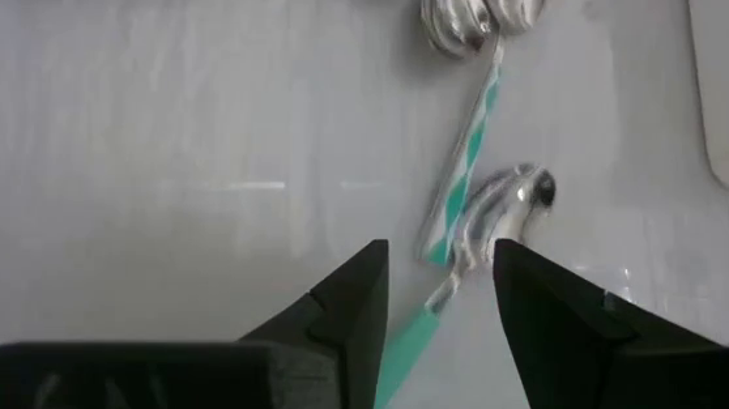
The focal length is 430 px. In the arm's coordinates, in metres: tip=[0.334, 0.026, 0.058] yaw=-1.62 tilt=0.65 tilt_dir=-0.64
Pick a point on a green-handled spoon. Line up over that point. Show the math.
Green-handled spoon: at (494, 207)
Spot straight below the gripper: (360, 255)
Error right in the image ≈ 0.056 m
Error up in the image ≈ 0.021 m
Image right, in the arm's axes = (cos(yaw), sin(yaw)) = (cos(-1.62), sin(-1.62)) = (-0.049, -0.999)
Image up, in the arm's axes = (-sin(yaw), cos(yaw)) = (0.999, -0.049)
Move = error right × image right + error up × image up = 0.056 × (-0.049, -0.999) + 0.021 × (0.999, -0.049) = (0.018, -0.057) m
Goal = tip + move = (0.334, 0.026) + (0.018, -0.057) = (0.352, -0.031) m
Distance to move = √(0.018² + (-0.057)²) = 0.060 m
Already lined up (within 0.02 m)? 0.060 ≥ 0.02, so no
